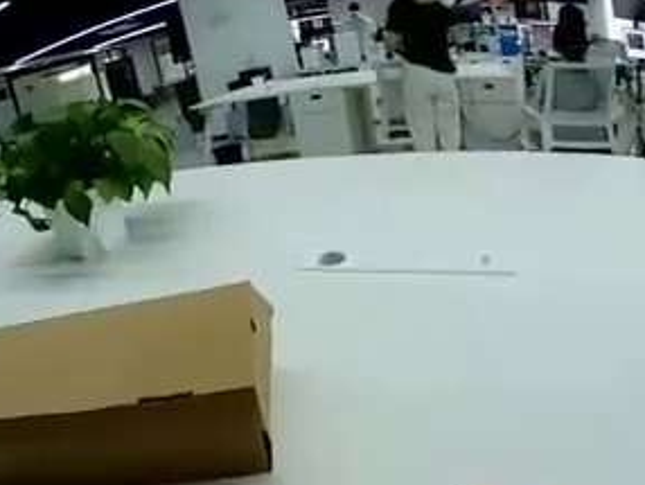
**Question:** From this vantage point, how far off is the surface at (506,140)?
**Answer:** Around 289.5 cm.

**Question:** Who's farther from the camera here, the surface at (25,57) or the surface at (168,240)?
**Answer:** It would be the surface at (25,57).

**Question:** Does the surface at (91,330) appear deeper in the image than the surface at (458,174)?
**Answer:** No.

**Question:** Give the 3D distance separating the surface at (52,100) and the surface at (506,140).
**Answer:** approx 533.5 cm

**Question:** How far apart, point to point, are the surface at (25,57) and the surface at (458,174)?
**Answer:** Roughly 629.8 cm.

